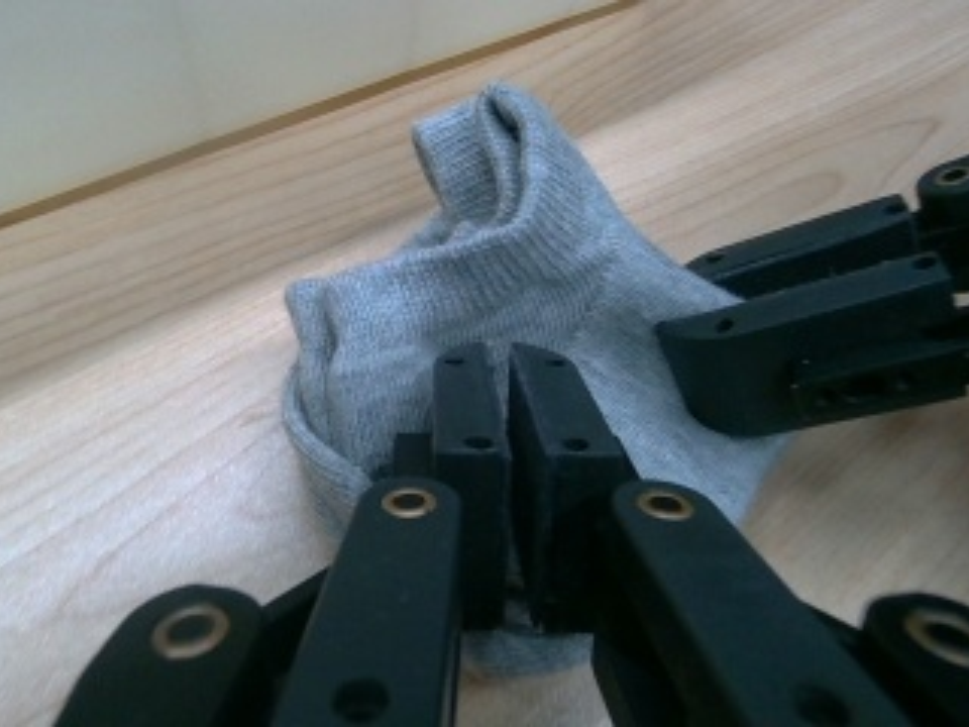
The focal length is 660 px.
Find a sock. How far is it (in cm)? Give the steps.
Pixel: (507, 255)
Opposite edges: (291, 315), (736, 298)
Size in the image = √((736 - 291)² + (315 - 298)²) = 445 px
Real size ≈ 6.7 cm
Distance from the camera = focal length · real size / size in the image = 660 · 6.7 / 445 = 9.9 cm
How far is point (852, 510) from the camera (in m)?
0.121
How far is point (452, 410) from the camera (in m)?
0.074
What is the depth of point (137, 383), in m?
0.122
